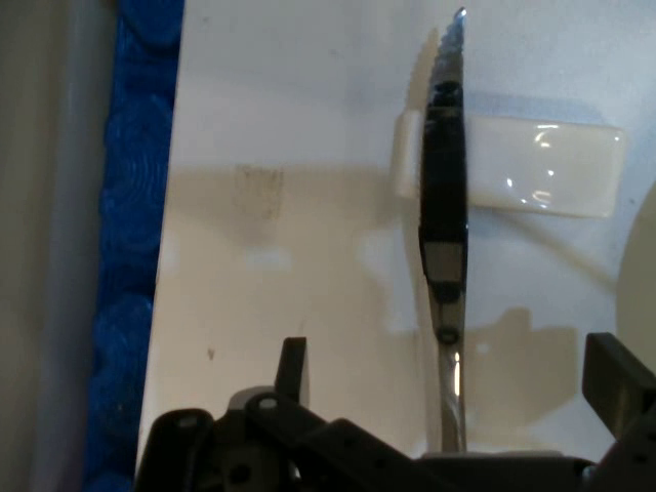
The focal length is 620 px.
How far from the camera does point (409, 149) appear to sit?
9.08 inches

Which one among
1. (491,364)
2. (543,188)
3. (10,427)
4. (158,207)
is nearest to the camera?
(543,188)

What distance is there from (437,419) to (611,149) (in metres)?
0.121

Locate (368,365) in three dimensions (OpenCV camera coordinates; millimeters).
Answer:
(16, 49, 250)

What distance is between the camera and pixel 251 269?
9.87 inches

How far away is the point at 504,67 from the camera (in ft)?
0.744

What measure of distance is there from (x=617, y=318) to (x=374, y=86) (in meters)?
0.126

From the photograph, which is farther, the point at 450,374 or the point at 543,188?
the point at 450,374

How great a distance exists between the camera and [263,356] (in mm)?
255

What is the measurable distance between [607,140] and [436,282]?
7.6cm

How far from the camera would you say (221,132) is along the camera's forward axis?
245 millimetres

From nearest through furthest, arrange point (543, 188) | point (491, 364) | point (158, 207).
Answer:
1. point (543, 188)
2. point (491, 364)
3. point (158, 207)

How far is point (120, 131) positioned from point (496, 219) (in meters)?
0.313

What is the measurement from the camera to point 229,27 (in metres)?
0.239

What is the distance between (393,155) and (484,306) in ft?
0.224

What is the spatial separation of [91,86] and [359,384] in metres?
0.350

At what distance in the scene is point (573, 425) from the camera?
0.796 ft

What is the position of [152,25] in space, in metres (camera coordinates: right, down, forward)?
(-0.120, -0.150, 0.424)

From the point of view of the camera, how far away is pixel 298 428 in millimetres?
115

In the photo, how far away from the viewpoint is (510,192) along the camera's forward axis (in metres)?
0.217

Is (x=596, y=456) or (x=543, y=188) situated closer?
(x=543, y=188)

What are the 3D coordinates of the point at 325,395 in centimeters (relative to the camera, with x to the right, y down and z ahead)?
(-0.1, 6.2, 25.4)

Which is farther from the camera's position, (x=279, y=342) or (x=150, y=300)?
(x=150, y=300)
